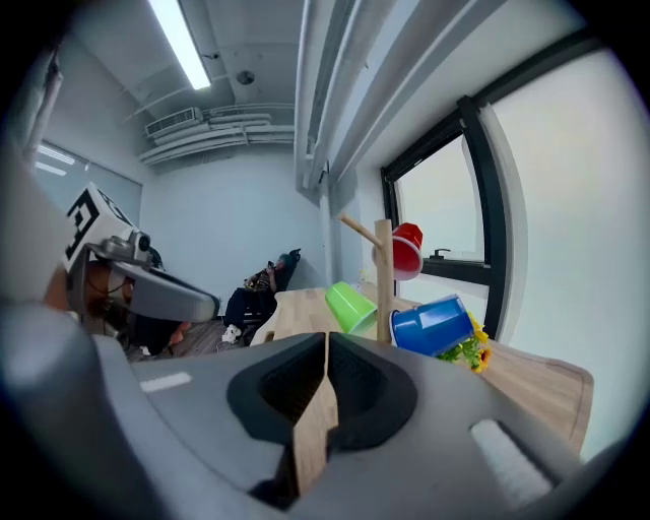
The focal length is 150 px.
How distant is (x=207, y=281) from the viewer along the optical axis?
203.0 cm

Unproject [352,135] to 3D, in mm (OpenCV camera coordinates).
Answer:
(222, -1056, 1126)

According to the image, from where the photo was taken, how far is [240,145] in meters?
2.05

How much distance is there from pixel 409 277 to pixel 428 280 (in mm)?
1001

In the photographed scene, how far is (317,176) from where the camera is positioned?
1.82 m

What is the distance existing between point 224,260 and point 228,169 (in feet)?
4.85

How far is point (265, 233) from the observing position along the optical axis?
2.19 metres

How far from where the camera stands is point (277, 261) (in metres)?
2.07

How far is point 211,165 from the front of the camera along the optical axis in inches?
77.49

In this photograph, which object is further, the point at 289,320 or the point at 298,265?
the point at 298,265

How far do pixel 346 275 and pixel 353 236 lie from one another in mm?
537

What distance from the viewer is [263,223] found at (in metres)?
2.18

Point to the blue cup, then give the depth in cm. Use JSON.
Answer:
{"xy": [433, 324], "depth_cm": 12.8}

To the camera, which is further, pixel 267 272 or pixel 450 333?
pixel 267 272

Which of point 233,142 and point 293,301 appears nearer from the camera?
point 293,301

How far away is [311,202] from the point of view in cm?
232.7

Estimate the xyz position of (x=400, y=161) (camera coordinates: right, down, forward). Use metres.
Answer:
(0.604, -0.782, 1.080)

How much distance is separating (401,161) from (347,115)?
1.847ft
